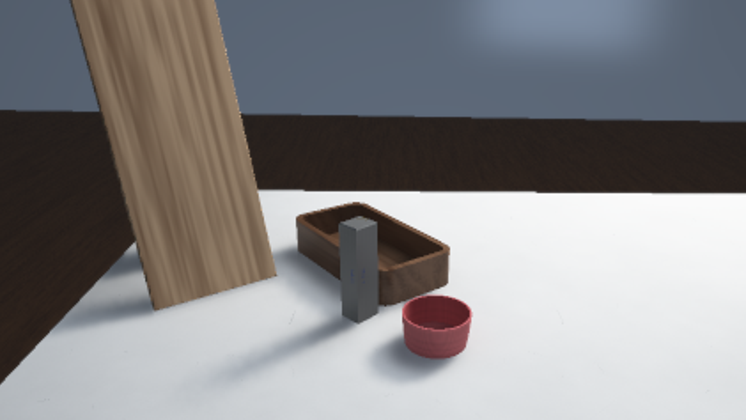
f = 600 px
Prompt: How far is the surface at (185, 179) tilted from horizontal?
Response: 71 degrees

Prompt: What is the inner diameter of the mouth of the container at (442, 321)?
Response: 0.036 m

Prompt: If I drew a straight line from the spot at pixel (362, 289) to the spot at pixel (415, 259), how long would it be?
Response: 0.047 m

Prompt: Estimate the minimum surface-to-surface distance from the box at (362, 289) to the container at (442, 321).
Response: 0.025 m

